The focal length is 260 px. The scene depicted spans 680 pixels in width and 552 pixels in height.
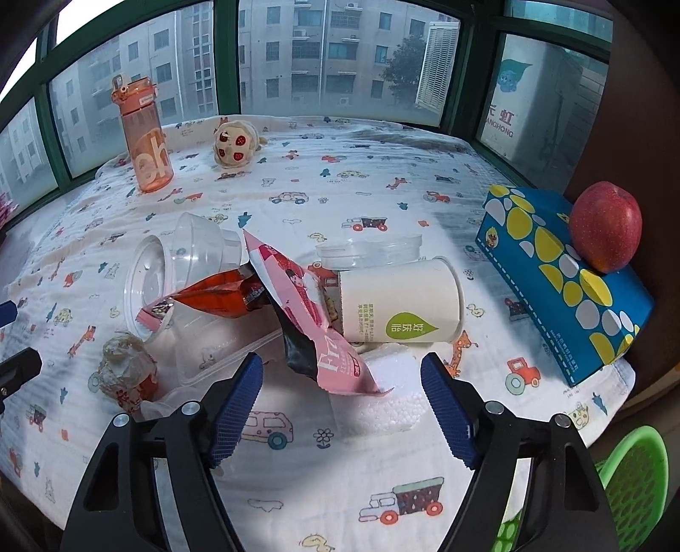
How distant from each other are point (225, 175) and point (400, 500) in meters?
0.479

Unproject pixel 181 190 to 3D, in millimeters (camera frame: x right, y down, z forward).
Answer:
(-263, -166, 356)

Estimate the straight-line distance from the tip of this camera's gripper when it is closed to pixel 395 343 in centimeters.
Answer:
6.6

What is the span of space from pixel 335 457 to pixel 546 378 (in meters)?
0.197

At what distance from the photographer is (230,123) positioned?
0.348 meters

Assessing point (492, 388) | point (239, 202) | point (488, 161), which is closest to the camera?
point (492, 388)

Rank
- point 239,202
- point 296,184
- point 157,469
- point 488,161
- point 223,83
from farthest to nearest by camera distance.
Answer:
point 488,161 → point 223,83 → point 296,184 → point 239,202 → point 157,469

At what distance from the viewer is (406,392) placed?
151mm

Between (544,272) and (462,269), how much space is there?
95 millimetres

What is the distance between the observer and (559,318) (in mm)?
181

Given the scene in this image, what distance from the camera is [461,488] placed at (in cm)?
12.4

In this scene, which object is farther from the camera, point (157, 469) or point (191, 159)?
point (191, 159)

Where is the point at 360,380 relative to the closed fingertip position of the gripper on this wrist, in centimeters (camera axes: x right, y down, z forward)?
(1.0, 1.1, 0.1)

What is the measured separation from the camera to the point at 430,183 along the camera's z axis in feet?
1.296

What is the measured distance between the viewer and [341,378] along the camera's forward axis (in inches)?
4.58

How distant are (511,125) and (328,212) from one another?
0.823m

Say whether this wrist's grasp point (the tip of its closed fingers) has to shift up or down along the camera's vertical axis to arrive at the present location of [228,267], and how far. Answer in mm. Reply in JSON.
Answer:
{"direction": "up", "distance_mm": 53}

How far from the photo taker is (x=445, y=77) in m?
0.498

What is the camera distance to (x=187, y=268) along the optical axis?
0.169 m

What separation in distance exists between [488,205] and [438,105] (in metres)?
0.551

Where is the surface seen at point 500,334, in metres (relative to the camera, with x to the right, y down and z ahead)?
(0.151, 0.042, 0.210)

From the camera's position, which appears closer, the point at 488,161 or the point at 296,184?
the point at 296,184

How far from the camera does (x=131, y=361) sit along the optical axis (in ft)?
0.424

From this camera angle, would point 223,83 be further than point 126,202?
Yes

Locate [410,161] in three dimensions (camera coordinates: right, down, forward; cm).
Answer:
(13.8, -24.7, 45.1)

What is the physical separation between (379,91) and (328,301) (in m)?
0.623

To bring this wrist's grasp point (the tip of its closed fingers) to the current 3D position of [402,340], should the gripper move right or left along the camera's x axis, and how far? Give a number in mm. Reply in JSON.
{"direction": "right", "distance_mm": 43}
